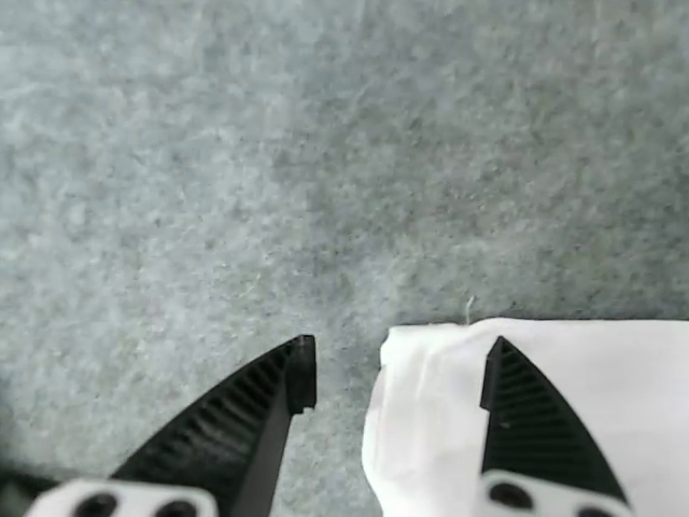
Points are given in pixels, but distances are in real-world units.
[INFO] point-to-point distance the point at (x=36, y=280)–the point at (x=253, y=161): 69mm
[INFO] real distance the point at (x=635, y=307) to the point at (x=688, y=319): 16mm
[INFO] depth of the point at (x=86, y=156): 120mm
